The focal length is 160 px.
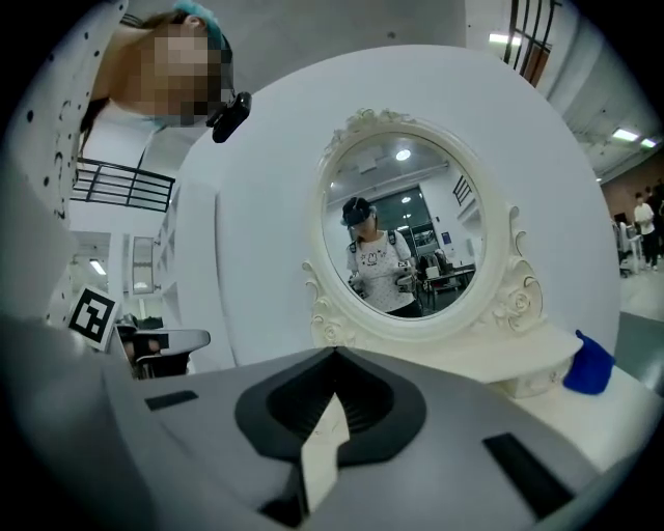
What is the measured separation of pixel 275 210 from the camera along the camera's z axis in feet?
2.015

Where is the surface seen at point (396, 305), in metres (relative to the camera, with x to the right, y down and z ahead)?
(0.173, 0.106, 0.410)

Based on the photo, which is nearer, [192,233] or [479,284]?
[479,284]

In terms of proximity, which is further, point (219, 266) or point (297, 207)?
point (219, 266)

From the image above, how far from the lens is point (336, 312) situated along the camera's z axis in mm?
441

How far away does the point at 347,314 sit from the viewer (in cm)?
42.0

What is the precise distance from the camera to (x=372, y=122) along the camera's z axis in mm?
380

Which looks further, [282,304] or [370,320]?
[282,304]

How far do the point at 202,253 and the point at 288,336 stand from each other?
0.710 meters

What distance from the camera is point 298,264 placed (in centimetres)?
56.1

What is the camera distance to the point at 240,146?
79.7 cm

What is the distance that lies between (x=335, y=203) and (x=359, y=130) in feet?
0.842

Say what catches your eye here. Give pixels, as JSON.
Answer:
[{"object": "mirror", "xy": [400, 223]}]

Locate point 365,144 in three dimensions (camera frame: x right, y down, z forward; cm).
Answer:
(10.4, -40.5, 43.7)

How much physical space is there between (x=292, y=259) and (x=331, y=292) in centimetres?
22.6

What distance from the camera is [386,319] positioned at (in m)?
0.387

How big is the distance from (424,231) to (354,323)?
31.6 centimetres

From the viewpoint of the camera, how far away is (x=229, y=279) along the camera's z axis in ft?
2.543
